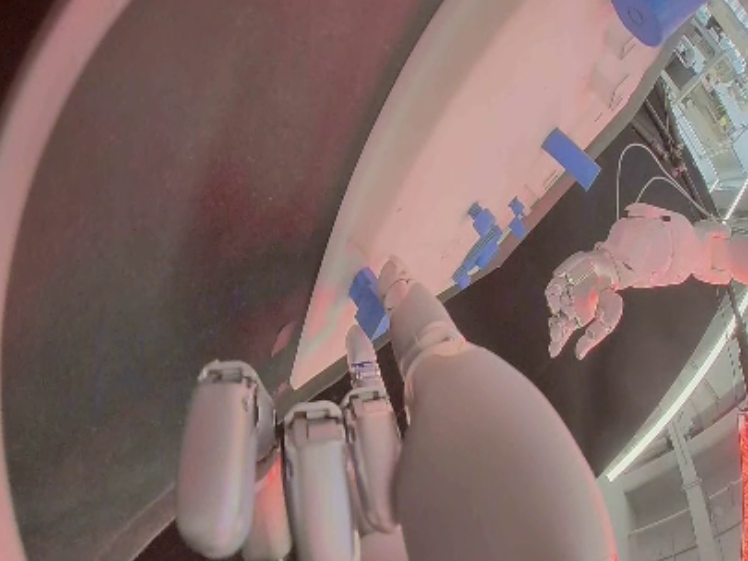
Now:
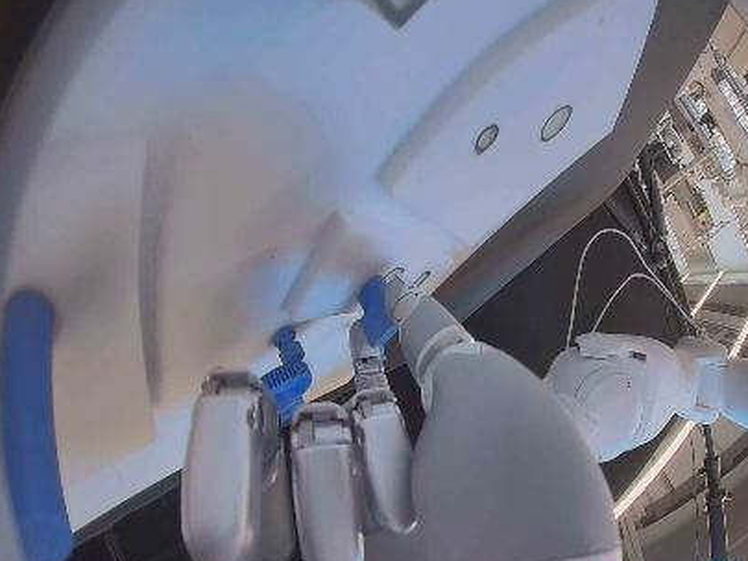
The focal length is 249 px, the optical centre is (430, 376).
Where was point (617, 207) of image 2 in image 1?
[640, 124]
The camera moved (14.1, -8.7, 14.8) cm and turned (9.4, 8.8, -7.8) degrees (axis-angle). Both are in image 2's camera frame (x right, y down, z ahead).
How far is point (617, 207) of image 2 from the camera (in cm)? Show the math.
In image 1: (640, 124)
Lens distortion: too large to triangulate
Depth ≈ 49.1 cm
